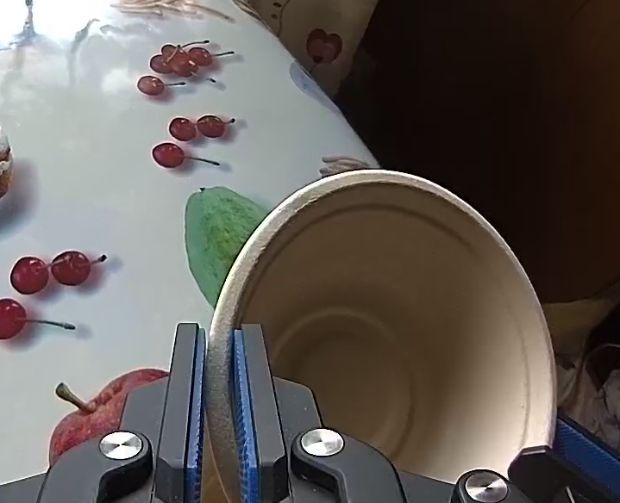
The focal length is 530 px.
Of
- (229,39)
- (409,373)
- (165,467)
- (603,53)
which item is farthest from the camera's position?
(603,53)

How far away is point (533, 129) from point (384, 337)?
2.699 feet

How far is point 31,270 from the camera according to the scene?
0.713 feet

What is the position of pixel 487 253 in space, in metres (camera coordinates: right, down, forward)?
(0.063, 0.002, 0.180)

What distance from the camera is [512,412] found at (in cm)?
17.6

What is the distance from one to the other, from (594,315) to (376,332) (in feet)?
3.002

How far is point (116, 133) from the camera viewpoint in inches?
11.17

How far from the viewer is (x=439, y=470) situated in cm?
18.0

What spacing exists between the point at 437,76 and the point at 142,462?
993 millimetres

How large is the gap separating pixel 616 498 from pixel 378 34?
100.3cm

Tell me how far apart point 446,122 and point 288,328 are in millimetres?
887

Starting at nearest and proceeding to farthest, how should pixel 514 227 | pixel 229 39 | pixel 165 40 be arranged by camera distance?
pixel 165 40 → pixel 229 39 → pixel 514 227

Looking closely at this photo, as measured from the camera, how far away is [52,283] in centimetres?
22.0

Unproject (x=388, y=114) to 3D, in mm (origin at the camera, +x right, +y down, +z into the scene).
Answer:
(163, -271, 1036)

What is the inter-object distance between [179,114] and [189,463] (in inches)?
10.71

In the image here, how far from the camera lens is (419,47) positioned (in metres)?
0.964

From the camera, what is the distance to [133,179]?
27.4 centimetres

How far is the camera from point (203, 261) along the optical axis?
0.274m

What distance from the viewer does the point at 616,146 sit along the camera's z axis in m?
0.800

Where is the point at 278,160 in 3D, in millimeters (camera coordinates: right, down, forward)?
(-20, -58, 339)

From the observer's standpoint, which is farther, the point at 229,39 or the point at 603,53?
the point at 603,53

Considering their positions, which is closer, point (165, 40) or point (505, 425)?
point (505, 425)
